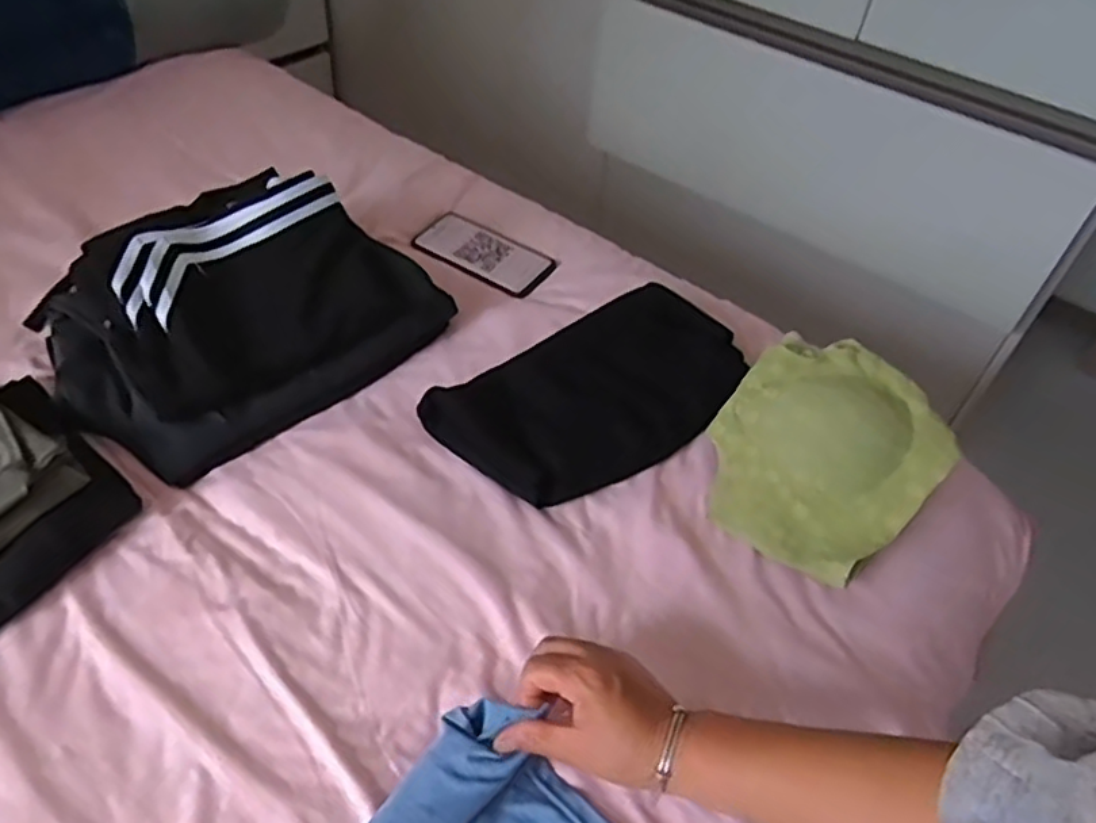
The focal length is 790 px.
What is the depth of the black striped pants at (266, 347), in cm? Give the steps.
Opposite edges: (84, 429), (403, 254)
Physical span parallel to the image plane ≈ 34.4 cm
Apparent span = √((403 - 84)² + (429 - 254)²) = 364 px
Depth = focal length × physical span / apparent span = 790 × 34.4 / 364 = 74.7 cm
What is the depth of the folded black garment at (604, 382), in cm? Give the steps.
Opposite edges: (467, 463), (732, 333)
Physical span parallel to the image plane ≈ 28.0 cm
Apparent span = √((732 - 467)² + (463 - 333)²) = 295 px
Depth = focal length × physical span / apparent span = 790 × 28.0 / 295 = 75.0 cm
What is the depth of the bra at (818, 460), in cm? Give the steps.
Opposite edges: (892, 366), (757, 550)
Physical span parallel to the image plane ≈ 20.2 cm
Apparent span = √((892 - 757)² + (550 - 366)²) = 228 px
Depth = focal length × physical span / apparent span = 790 × 20.2 / 228 = 70.0 cm
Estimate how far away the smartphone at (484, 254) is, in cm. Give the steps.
Opposite edges: (428, 225), (541, 282)
Physical span parallel to the image plane ≈ 15.1 cm
Apparent span = √((541 - 428)² + (282 - 225)²) = 127 px
Depth = focal length × physical span / apparent span = 790 × 15.1 / 127 = 93.9 cm
